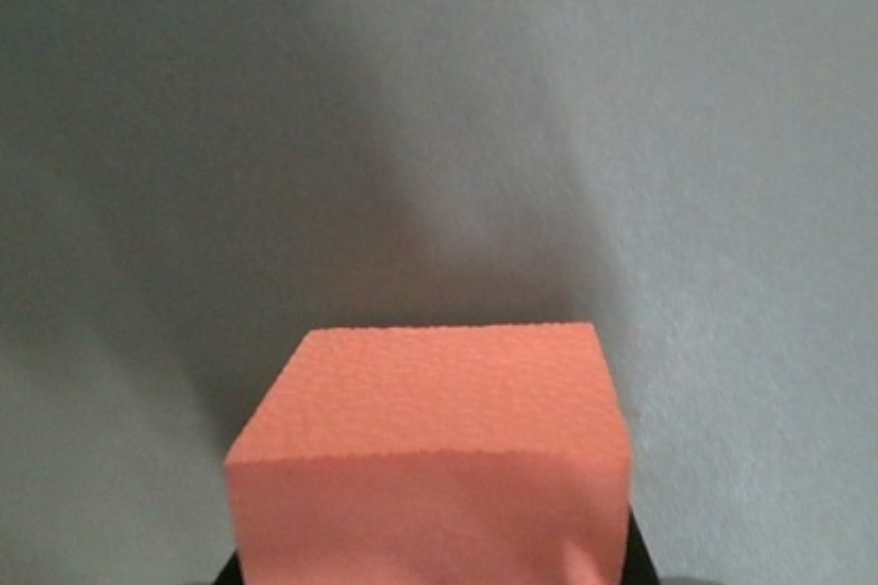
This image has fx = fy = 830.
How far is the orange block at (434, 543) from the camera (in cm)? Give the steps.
Physical size ≈ 5.5 cm
Endpoints: (239, 549), (623, 539)
Apparent size = √((623 - 239)² + (549 - 539)²) = 384 px
Depth = focal length × physical size / apparent size = 830 × 5.5 / 384 = 11.9 cm
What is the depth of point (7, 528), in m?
0.17
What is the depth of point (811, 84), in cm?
16.4
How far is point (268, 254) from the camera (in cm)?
16.3
